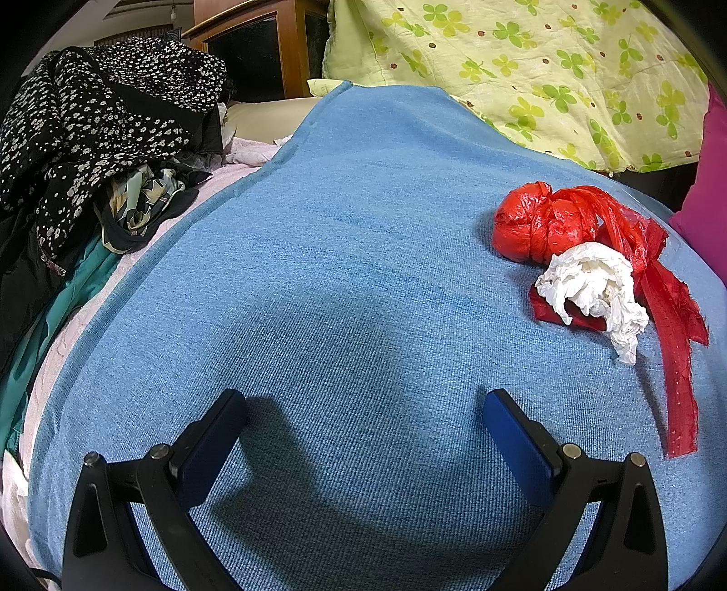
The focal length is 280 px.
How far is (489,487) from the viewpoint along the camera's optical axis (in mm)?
82

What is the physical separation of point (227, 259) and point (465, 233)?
174mm

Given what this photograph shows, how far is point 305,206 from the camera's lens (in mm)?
229

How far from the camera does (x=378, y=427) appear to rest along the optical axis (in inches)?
4.05

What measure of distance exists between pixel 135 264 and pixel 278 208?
140 millimetres

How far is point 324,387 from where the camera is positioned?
11.6 centimetres

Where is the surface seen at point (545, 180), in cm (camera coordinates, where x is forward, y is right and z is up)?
(27.1, 23.2, 16.8)

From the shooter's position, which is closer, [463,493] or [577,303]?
[463,493]

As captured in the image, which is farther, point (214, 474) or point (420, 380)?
point (420, 380)

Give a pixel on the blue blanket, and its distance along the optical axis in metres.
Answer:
(345, 282), 0.159 metres

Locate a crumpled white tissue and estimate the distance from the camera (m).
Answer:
(590, 286), 0.108 m

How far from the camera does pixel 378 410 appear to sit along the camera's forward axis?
0.353 ft

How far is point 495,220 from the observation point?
0.165 m

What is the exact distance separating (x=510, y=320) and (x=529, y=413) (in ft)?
0.174

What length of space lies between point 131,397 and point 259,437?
8.5 centimetres

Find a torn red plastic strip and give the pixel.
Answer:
(677, 364)

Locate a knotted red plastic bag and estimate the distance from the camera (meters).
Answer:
(540,227), 0.143 meters

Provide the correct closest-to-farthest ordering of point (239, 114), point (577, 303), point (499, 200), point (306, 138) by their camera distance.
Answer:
point (577, 303), point (499, 200), point (306, 138), point (239, 114)

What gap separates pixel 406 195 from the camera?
0.234 meters

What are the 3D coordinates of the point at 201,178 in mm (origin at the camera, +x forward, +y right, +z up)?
(322, -235, 195)

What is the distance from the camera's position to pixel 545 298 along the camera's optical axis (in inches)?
5.18
